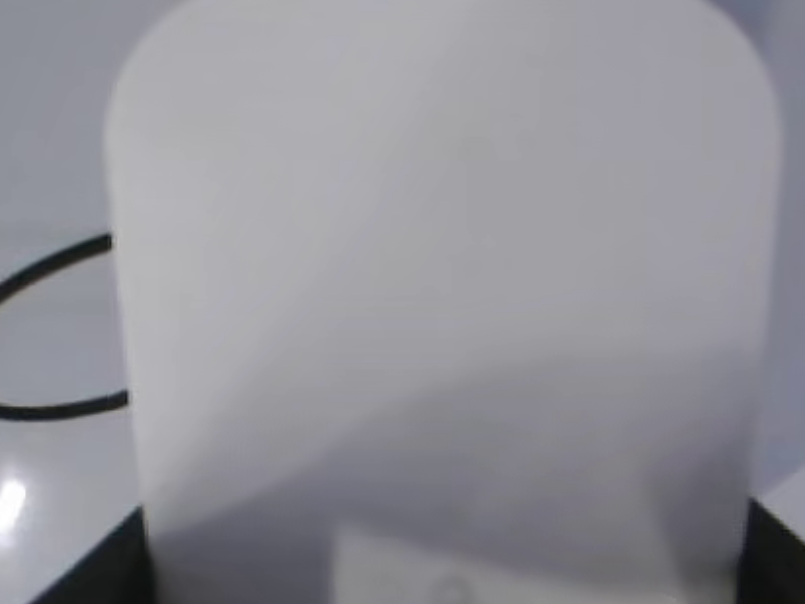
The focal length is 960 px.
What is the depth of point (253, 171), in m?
0.08
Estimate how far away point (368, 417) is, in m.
0.09
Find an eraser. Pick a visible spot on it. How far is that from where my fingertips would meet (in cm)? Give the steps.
Where the fingertips would meet: pixel (446, 544), depth ≈ 12.1 cm
Eraser: pixel (442, 302), depth ≈ 8.8 cm
Forward = object depth - fingertip depth = 8.8 - 12.1 = -3.3 cm
Right of the fingertips ≈ 0.0 cm
Down from the fingertips ≈ -2.9 cm
Total distance = sqrt(forward^2 + right^2 + down^2) = sqrt((-3.3)^2 + 0.0^2 + (-2.9)^2) = 4.4 cm
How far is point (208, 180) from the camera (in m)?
0.08
